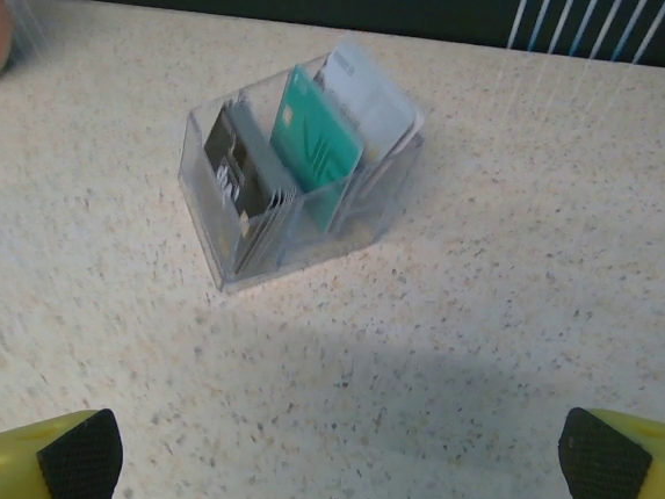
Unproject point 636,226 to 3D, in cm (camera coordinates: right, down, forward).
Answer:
(19.0, -1.4, 28.2)

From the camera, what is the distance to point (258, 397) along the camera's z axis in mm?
211

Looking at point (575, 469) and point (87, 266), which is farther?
point (87, 266)

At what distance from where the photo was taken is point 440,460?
194 mm

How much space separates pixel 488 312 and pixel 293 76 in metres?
0.173

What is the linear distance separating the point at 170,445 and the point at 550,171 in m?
0.288

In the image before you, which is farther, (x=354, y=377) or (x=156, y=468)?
(x=354, y=377)

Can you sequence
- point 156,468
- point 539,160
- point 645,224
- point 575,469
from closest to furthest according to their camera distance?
point 575,469 < point 156,468 < point 645,224 < point 539,160

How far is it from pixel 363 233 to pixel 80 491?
0.198 m

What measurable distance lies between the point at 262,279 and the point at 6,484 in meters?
0.192

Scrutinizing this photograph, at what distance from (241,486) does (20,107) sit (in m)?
0.337

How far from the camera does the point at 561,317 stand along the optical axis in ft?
0.787

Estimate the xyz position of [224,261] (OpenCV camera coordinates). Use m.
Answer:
(-0.057, 0.006, 0.239)

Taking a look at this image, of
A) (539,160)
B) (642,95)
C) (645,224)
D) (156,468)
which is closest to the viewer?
(156,468)

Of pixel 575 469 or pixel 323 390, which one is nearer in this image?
pixel 575 469

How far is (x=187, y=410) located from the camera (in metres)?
0.207

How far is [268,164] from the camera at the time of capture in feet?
0.761

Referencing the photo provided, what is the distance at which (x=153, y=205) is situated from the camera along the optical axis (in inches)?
11.33

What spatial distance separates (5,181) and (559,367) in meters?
0.355

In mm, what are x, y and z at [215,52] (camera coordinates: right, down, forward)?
(-104, -174, 407)

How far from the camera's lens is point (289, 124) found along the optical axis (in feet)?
0.876

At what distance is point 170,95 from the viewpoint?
364 millimetres

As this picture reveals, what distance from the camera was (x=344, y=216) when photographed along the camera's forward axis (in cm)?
24.0
